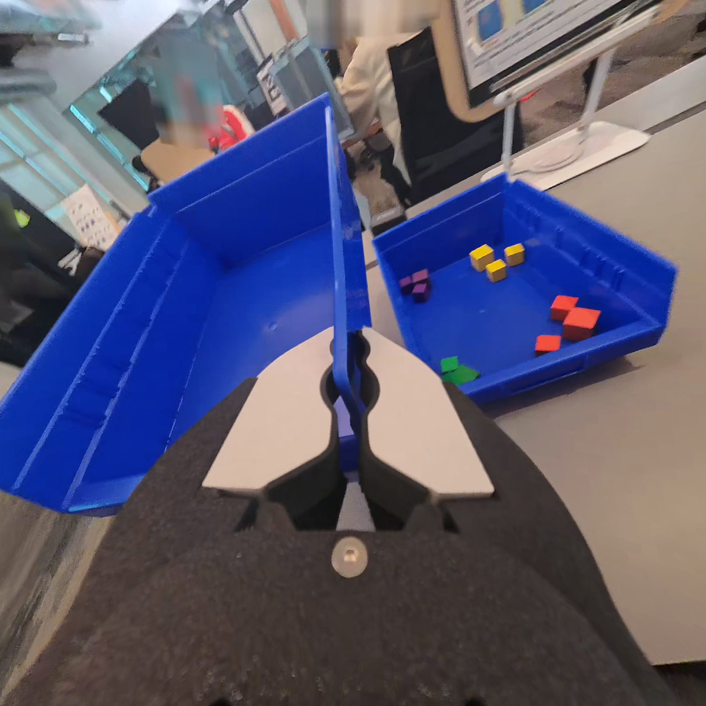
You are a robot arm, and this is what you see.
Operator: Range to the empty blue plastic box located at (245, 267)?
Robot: 35.5 cm
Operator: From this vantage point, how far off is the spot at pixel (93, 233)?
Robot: 231.0 cm
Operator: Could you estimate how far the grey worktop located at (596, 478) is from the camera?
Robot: 25.1 cm
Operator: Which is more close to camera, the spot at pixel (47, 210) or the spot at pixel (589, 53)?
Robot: The spot at pixel (589, 53)
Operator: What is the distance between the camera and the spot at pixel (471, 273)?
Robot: 47.2 cm
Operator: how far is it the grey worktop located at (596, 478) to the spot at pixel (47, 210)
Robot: 722.9 cm
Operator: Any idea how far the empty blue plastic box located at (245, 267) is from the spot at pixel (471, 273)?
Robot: 33.9 cm
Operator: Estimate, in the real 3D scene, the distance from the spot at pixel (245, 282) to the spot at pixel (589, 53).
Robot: 57.6 cm
